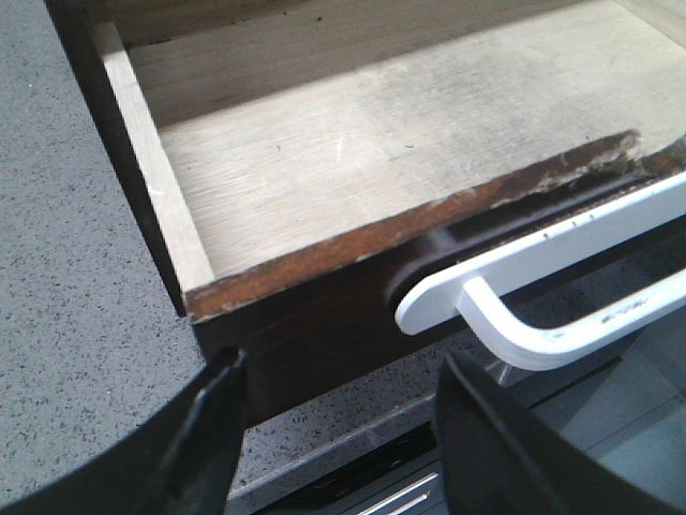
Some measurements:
1. From the viewpoint of someone looking out from the camera, is the white handle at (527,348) on their right or left?
right
2. Pushing it away from the image centre, which direction does the white handle go: right or left?
right
